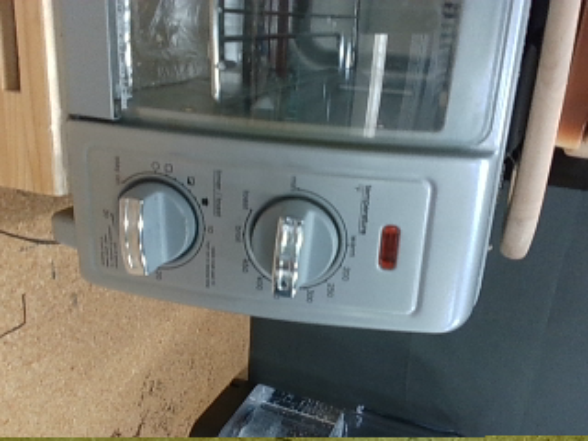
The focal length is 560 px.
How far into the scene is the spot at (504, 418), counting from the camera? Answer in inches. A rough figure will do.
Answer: 24
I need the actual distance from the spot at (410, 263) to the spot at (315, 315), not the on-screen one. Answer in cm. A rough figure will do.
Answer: 5
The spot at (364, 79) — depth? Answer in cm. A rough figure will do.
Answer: 22
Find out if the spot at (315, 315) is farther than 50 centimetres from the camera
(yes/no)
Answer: No.
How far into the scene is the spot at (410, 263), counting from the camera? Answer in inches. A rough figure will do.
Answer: 9
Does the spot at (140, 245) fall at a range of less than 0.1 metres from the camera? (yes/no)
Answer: No.
